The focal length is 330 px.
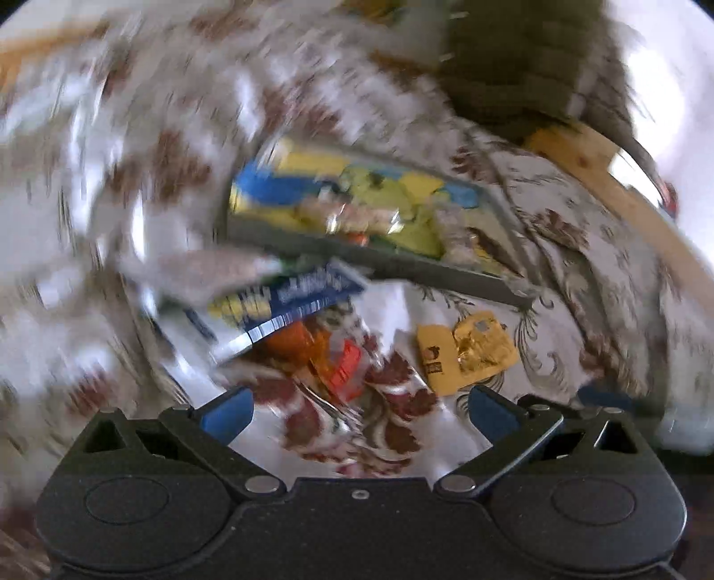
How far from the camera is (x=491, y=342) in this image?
29.2 cm

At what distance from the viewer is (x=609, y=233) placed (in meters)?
0.462

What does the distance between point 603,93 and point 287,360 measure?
0.974 m

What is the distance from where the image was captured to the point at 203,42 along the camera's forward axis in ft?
1.324

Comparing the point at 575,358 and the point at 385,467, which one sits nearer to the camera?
the point at 385,467

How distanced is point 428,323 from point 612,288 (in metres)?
0.298

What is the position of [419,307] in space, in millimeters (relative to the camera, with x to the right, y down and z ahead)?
(52, 0, 296)

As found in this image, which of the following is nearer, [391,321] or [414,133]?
[391,321]

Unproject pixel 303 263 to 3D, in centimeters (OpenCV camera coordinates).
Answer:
(-5.0, -3.8, 28.4)

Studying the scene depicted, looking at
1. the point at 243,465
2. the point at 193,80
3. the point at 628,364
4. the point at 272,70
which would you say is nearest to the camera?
the point at 243,465

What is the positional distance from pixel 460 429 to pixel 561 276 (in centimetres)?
30.6

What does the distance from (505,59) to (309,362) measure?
83.5cm

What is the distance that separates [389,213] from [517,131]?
1.974 feet

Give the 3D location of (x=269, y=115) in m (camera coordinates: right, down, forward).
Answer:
(-0.139, -0.292, 0.435)

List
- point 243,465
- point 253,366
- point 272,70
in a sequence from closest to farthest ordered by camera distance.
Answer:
point 243,465 < point 253,366 < point 272,70

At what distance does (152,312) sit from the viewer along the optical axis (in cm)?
17.5

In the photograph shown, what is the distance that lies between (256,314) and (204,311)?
3.3 cm

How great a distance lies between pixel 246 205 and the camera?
27.7 cm

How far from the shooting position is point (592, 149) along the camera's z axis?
1.736 feet

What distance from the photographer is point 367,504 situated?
54mm

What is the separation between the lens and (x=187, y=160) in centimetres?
32.5

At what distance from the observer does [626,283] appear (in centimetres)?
37.5

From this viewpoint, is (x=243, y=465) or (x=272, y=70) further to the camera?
(x=272, y=70)
